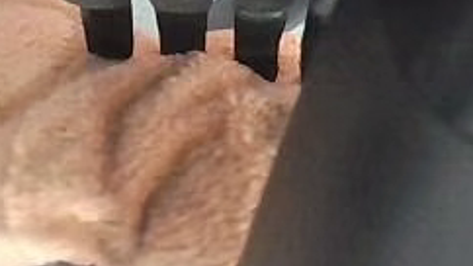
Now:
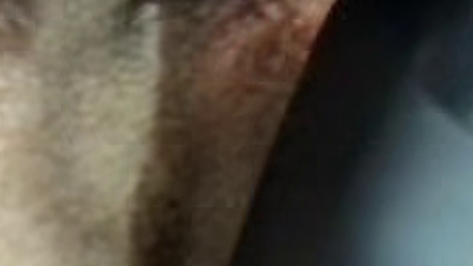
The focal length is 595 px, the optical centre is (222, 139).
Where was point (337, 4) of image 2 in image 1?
on the gripper
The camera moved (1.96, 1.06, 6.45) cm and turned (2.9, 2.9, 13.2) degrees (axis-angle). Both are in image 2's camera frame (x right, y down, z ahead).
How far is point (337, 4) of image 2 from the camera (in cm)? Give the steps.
Match in image 1: it moves with the camera, so can't triangulate
Depth ≈ 6.1 cm
